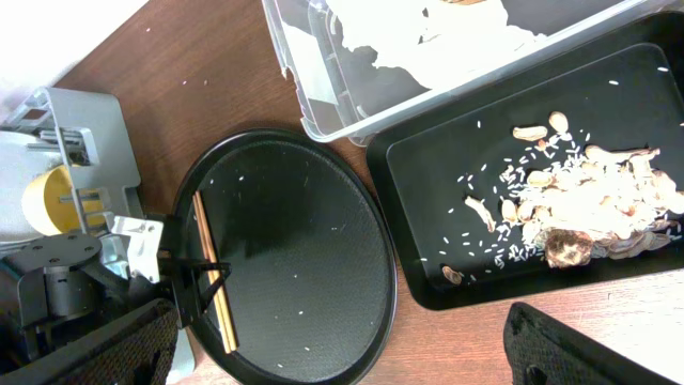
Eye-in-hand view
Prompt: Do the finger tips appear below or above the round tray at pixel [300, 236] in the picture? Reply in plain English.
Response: The finger tips appear below the round tray at pixel [300, 236] in the picture.

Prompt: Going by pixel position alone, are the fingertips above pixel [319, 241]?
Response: No.

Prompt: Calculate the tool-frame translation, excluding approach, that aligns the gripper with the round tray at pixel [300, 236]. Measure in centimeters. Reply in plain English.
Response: Go 5.1cm left and 16.7cm down.

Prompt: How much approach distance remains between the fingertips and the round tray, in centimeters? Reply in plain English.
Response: 31.0cm.

